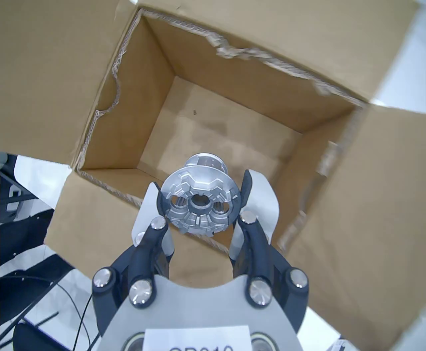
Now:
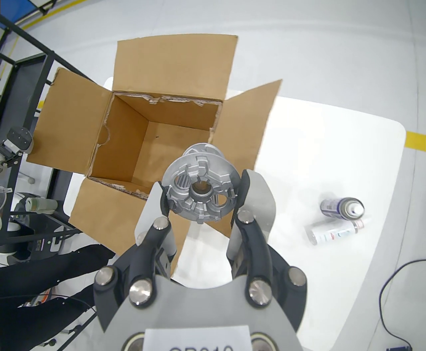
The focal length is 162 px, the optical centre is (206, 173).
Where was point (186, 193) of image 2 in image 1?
moved
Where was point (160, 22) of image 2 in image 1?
out of view
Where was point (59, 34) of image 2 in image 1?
out of view
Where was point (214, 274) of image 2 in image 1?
hidden
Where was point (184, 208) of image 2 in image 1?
moved
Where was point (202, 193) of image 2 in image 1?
moved
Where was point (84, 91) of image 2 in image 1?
out of view
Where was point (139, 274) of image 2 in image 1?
on the gripper
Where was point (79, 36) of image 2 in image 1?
out of view
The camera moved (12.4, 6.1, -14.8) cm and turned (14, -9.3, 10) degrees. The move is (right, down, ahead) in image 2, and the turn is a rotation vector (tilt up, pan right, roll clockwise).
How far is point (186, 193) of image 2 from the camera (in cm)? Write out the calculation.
Same point in image 1: it moved, so can't triangulate
Depth ≈ 11.3 cm
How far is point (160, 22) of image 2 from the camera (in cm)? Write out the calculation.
Same point in image 1: out of view, so can't triangulate
Depth ≈ 143.8 cm
